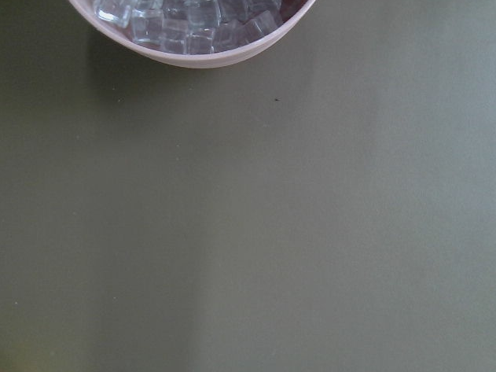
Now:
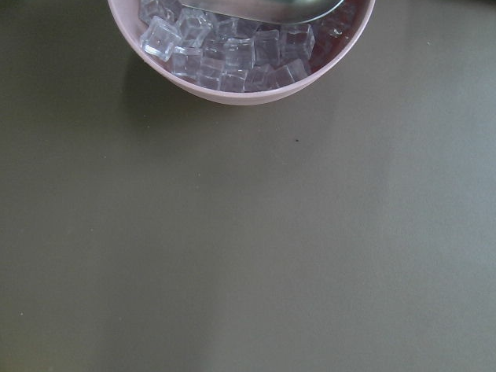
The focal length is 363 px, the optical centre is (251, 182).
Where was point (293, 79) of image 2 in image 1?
[263, 33]
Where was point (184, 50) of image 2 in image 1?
[143, 13]
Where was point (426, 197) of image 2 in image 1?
[415, 146]
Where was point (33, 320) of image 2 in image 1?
[29, 308]
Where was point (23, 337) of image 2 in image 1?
[22, 325]
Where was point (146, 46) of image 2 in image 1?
[100, 12]
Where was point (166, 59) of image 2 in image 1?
[124, 25]
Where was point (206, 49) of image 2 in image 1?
[167, 9]
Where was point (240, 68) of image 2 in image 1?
[205, 27]
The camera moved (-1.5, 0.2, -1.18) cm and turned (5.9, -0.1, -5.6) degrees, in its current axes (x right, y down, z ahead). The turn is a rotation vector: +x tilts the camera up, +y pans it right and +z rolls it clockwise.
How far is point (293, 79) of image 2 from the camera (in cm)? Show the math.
Match in image 1: (263, 33)
Lens distortion: small
With the camera's turn undone = (263, 33) rotated by (-5.9, 0.1, 5.6) degrees = (275, 77)
Parallax in x = 275 - 293 = -18 px
Pixels from centre = 275 - 251 = 24 px
Depth = (focal length * move right - pixels from centre * move ahead) / parallax = (363 * (-1.5) - 24 * (-1.18)) / (-18) = (-544.5 - (-28.32)) / (-18) = -516.18 / (-18) = 28.7 cm
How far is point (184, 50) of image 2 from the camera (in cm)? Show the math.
Match in image 1: (143, 13)
Lens distortion: small
With the camera's turn undone = (143, 13) rotated by (-5.9, 0.1, 5.6) degrees = (163, 47)
Parallax in x = 163 - 184 = -21 px
Pixels from centre = 163 - 251 = -88 px
Depth = (focal length * move right - pixels from centre * move ahead) / parallax = (363 * (-1.5) - (-88) * (-1.18)) / (-21) = (-544.5 - 103.84) / (-21) = -648.34 / (-21) = 30.9 cm
